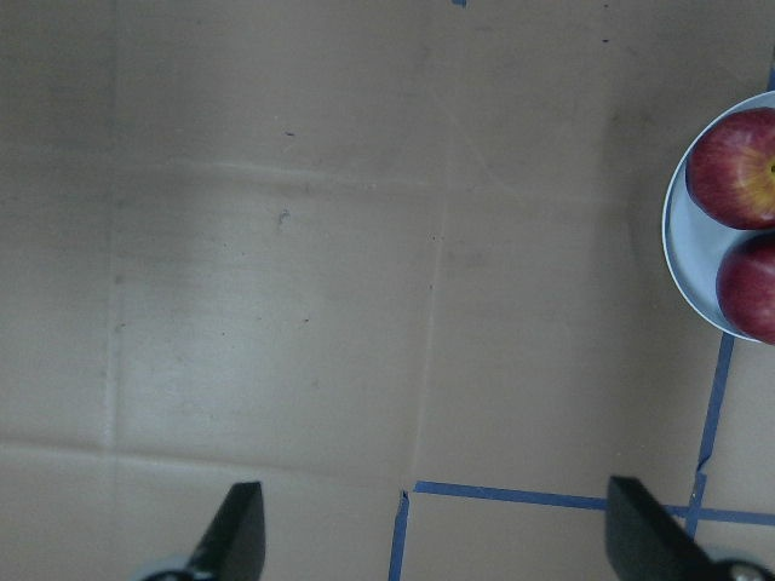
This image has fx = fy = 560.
Prompt: How far ahead of your fingertips is the plate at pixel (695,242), counting only the way the gripper faces? A rough figure will do.
Response: 263 millimetres

Prompt: Estimate how far the plate sits to the left or right of the gripper tips. A rough figure will do.
Response: right by 211 millimetres

